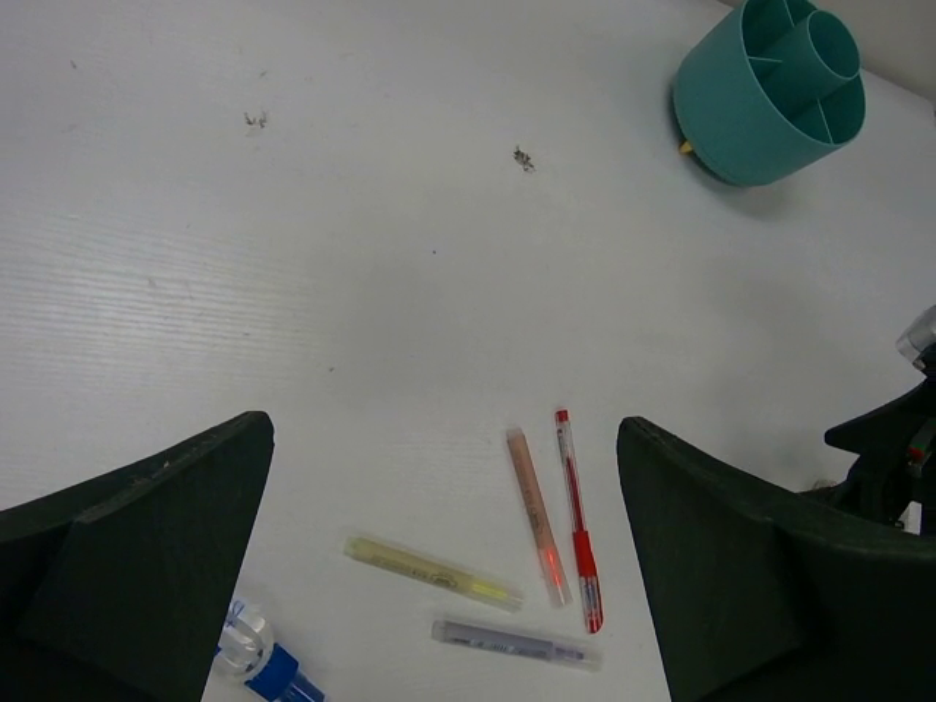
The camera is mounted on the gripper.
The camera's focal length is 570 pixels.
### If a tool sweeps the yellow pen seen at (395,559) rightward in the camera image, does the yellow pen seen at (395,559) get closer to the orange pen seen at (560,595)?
yes

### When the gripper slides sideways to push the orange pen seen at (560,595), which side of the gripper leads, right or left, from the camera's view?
right

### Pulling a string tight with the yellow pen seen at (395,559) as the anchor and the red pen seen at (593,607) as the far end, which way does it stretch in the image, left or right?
right

